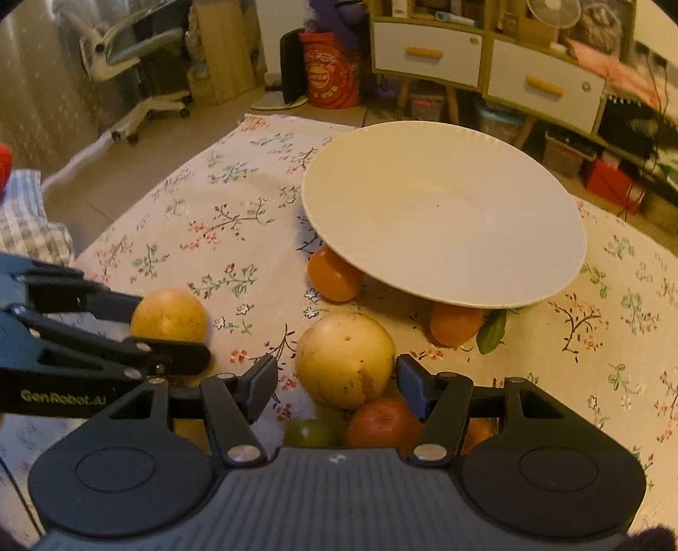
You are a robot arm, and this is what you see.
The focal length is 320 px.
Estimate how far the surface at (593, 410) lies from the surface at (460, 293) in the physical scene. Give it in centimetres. 11.7 centimetres.
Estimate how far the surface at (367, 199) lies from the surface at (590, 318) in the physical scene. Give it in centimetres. 18.8 centimetres.
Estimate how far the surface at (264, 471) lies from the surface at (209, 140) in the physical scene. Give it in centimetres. 134.8 centimetres.
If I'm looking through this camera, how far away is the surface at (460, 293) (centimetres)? 15.0 centimetres.
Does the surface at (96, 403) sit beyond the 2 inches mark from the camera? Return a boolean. True
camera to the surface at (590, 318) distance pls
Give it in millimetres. 167 millimetres.
